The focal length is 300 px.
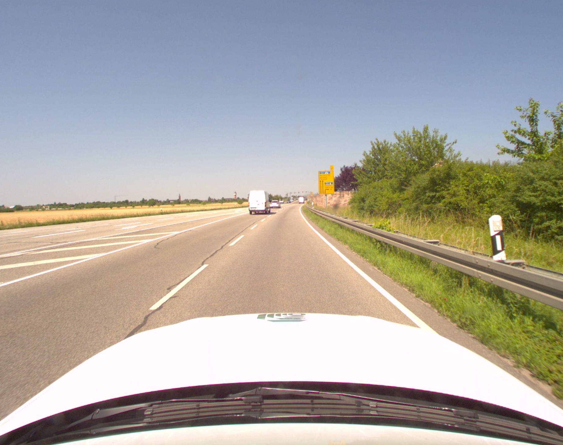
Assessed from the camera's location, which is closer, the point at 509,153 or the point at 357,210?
the point at 509,153

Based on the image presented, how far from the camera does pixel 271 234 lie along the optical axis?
13.8 metres

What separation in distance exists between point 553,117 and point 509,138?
1.28 metres

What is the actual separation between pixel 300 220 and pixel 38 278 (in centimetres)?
1728

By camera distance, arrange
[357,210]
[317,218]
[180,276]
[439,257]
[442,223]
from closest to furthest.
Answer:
[439,257] < [180,276] < [442,223] < [317,218] < [357,210]

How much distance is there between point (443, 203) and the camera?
14181 mm

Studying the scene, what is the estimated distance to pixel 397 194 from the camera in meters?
19.9

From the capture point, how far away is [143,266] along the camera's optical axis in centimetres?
716

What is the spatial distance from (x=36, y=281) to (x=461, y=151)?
69.7 feet

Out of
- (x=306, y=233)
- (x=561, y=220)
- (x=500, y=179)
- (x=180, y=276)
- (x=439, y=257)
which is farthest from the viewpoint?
(x=306, y=233)

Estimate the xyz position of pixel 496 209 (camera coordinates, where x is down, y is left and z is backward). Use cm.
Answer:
(-44, -687, -961)

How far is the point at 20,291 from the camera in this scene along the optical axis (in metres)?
5.19

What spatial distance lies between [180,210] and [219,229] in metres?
37.7

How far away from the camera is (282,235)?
1304cm

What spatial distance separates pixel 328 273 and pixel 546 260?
497 cm

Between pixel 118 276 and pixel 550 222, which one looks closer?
pixel 118 276

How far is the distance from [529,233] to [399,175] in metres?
11.7

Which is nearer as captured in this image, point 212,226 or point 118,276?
point 118,276

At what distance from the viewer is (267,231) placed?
1503cm

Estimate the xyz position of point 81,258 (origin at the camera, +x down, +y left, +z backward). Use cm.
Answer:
(95, 555, -823)

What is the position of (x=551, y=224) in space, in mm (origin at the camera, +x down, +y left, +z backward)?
(22, -6798, -7615)

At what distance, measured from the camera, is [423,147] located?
19985mm

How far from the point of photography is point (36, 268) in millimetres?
7058
